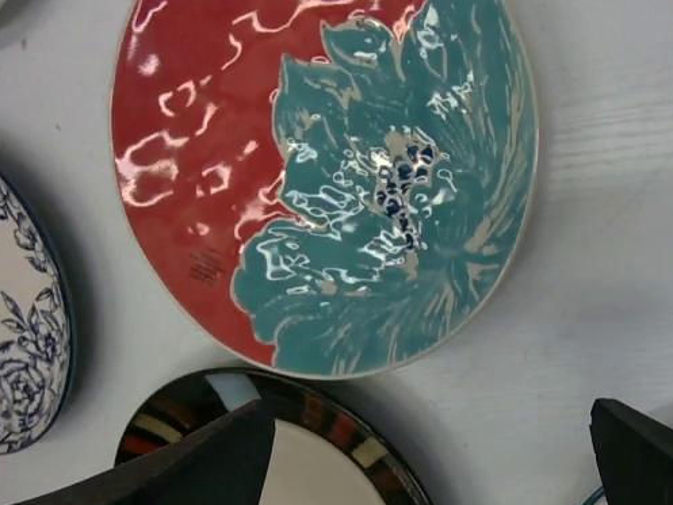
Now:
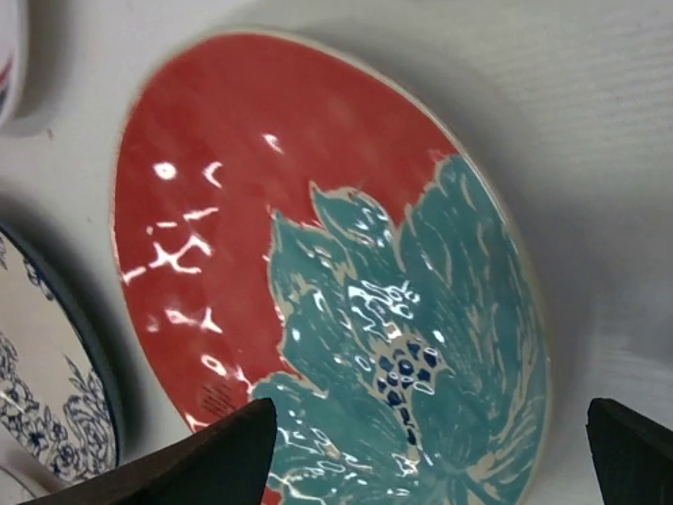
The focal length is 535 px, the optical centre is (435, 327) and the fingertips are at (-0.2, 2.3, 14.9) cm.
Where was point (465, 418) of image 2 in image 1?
[460, 200]
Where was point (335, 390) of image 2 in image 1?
[333, 220]
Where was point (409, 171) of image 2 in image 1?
out of view
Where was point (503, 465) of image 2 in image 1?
[498, 220]
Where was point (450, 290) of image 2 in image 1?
[445, 83]
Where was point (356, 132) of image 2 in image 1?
out of view
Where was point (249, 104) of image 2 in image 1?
out of view
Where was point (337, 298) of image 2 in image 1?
[341, 122]
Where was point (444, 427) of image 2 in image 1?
[441, 217]
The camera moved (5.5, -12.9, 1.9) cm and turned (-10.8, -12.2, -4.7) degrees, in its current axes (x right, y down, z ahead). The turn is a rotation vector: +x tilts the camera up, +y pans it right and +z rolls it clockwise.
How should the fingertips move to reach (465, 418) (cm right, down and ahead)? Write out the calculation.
In image 1: (460, 200)
Lens distortion: small
Corrected for the turn = (460, 200) rotated by (10.8, 12.2, 4.7) degrees = (599, 88)
Shift in y = 88 - 418 = -330 px
Pixels from centre = 88 - 327 = -239 px
Depth = (focal length * move down - pixels from centre * move ahead) / shift = (535 * (-12.9) - (-239) * 1.9) / (-330) = (-6901.5 - (-454.1)) / (-330) = -6447.4 / (-330) = 19.5 cm
Right of the camera = (x - centre x) * depth / focal length = (465 - 435) * 19.5 / 535 = 1.1 cm
Down from the camera = (y - centre y) * depth / focal length = (418 - 327) * 19.5 / 535 = 3.3 cm
Offset = (right, down, depth) - fingertips = (1.1, 3.3, 19.5) - (-0.2, 2.3, 14.9) = (1.3, 1.0, 4.6) cm
Between the fingers? no
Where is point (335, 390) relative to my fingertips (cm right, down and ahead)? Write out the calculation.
In image 1: (333, 220)
Lens distortion: small
Corrected for the turn = (333, 220) rotated by (10.8, 12.2, 4.7) degrees = (460, 108)
Shift in y = 108 - 390 = -282 px
Pixels from centre = 108 - 327 = -219 px
Depth = (focal length * move down - pixels from centre * move ahead) / shift = (535 * (-12.9) - (-219) * 1.9) / (-282) = (-6901.5 - (-416.1)) / (-282) = -6485.4 / (-282) = 23.0 cm
Right of the camera = (x - centre x) * depth / focal length = (335 - 435) * 23.0 / 535 = -4.3 cm
Down from the camera = (y - centre y) * depth / focal length = (390 - 327) * 23.0 / 535 = 2.7 cm
Offset = (right, down, depth) - fingertips = (-4.3, 2.7, 23.0) - (-0.2, 2.3, 14.9) = (-4.1, 0.4, 8.1) cm
Between the fingers? no
